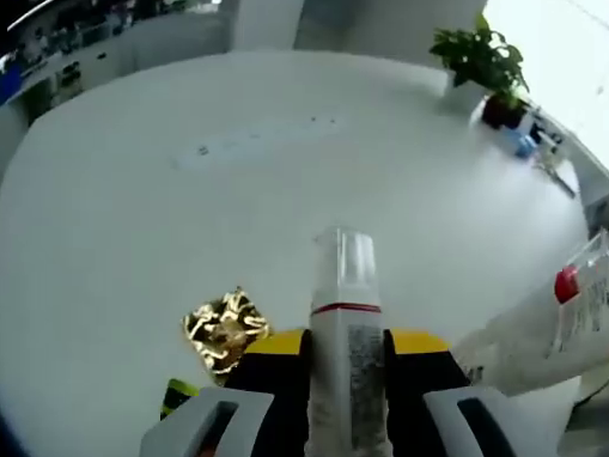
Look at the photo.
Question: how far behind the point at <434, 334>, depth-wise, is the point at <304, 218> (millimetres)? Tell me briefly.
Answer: The point at <304, 218> is farther from the camera than the point at <434, 334> by 69 millimeters.

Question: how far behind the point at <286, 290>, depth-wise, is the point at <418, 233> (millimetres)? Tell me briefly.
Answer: The point at <418, 233> is farther from the camera than the point at <286, 290> by 63 millimeters.

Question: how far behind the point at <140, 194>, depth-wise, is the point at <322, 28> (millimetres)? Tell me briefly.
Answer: The point at <322, 28> is farther from the camera than the point at <140, 194> by 1961 millimeters.

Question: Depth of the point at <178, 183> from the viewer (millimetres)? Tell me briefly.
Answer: In camera coordinates, the point at <178, 183> has a depth of 274 millimeters.

